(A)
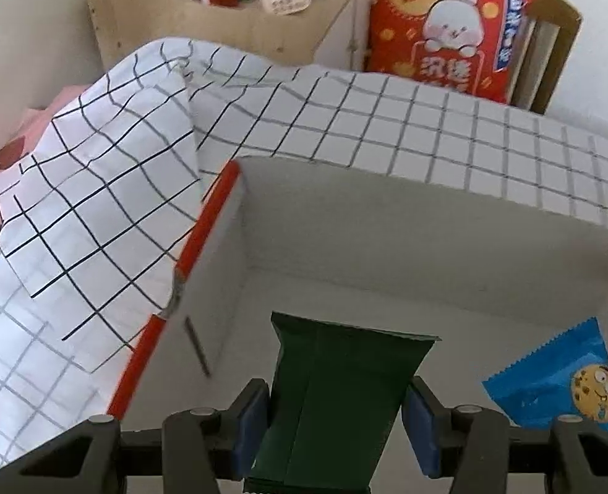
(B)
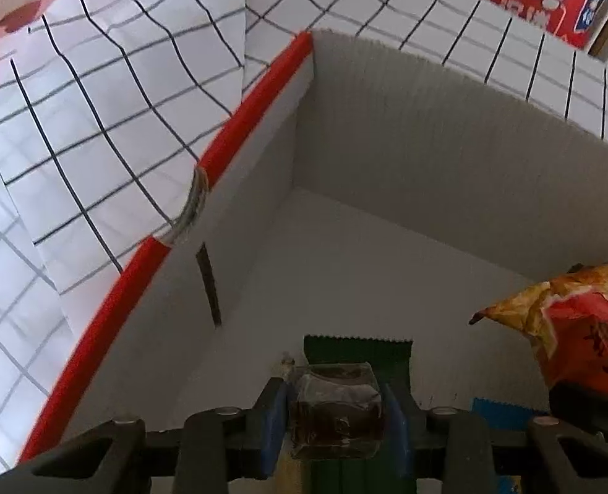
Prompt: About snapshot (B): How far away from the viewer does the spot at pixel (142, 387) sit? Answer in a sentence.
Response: Looking through the camera, the spot at pixel (142, 387) is about 15.4cm away.

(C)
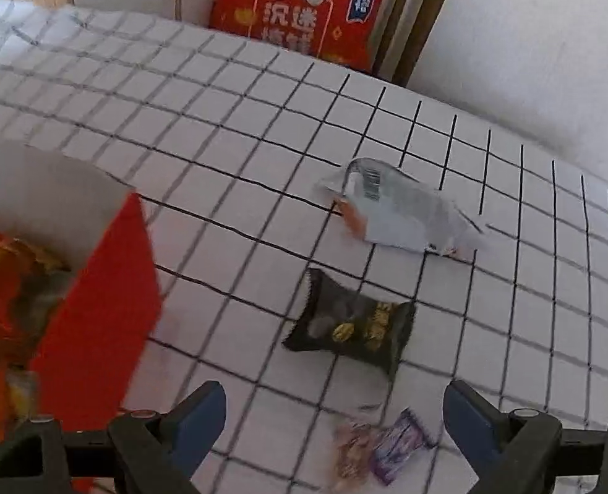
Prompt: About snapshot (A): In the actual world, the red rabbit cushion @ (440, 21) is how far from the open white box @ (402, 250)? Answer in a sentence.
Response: Measured point to point, the red rabbit cushion @ (440, 21) and the open white box @ (402, 250) are 77.9cm apart.

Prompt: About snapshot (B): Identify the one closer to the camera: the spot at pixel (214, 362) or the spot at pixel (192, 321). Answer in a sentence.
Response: Of the spot at pixel (214, 362) and the spot at pixel (192, 321), nearest the camera position is the spot at pixel (192, 321).

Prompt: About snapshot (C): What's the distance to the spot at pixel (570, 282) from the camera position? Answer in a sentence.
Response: The camera sees the spot at pixel (570, 282) at a depth of 34.7cm.

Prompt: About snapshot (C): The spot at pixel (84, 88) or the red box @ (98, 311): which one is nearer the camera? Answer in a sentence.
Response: When the spot at pixel (84, 88) and the red box @ (98, 311) are compared by distance to the camera, the closer is the red box @ (98, 311).

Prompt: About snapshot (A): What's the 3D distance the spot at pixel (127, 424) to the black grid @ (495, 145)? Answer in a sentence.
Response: Measured in 3D, the distance from the spot at pixel (127, 424) to the black grid @ (495, 145) is 45.3cm.

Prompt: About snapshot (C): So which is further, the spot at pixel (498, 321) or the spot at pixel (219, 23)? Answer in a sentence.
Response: In terms of distance to the camera, between the spot at pixel (498, 321) and the spot at pixel (219, 23) the larger belongs to the spot at pixel (219, 23).

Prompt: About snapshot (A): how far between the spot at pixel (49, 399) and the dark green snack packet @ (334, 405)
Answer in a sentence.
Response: A string stretched from the spot at pixel (49, 399) to the dark green snack packet @ (334, 405) would measure 26.1cm.

